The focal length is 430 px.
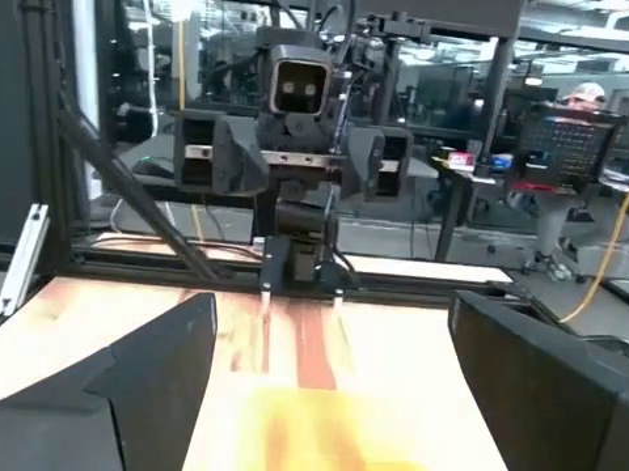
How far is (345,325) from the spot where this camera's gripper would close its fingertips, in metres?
0.487

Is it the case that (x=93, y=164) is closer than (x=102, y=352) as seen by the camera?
No

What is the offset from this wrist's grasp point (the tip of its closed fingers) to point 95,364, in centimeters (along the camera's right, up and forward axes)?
(-4.1, -0.2, -4.3)

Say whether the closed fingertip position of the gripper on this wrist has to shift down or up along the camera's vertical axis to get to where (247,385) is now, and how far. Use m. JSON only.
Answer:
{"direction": "down", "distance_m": 0.139}

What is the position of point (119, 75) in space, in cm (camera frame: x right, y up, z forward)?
(-160.1, 131.8, 341.4)

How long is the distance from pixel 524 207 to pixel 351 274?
2954mm

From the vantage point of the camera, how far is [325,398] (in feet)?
1.159

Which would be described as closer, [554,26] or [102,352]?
[102,352]

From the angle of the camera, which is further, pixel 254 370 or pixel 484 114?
pixel 484 114

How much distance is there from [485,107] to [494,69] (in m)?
0.301

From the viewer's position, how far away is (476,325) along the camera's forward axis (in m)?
0.092

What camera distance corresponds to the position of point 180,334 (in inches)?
3.15

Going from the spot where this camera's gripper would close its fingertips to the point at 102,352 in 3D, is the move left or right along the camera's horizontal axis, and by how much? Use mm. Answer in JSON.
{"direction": "left", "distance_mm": 42}

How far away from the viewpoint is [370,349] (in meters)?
0.535

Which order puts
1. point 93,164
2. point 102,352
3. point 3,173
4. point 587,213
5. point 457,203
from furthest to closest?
1. point 587,213
2. point 457,203
3. point 3,173
4. point 93,164
5. point 102,352

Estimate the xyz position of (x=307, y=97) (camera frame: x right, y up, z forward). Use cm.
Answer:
(-0.6, 10.7, 32.9)

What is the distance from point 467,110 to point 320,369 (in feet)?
11.849

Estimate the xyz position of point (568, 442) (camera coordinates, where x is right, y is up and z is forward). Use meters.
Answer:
(0.040, -0.033, 0.068)

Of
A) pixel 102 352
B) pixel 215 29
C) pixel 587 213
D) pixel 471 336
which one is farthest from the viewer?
pixel 215 29

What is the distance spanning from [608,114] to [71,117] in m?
2.391

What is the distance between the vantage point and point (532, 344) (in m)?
0.075

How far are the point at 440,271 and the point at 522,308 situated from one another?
14.5 centimetres

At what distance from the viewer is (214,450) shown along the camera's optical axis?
1.183 feet

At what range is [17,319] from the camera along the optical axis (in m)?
0.488

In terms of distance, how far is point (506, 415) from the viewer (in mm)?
83

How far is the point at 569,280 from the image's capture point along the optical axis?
3.057m

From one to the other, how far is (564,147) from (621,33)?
7.286 ft
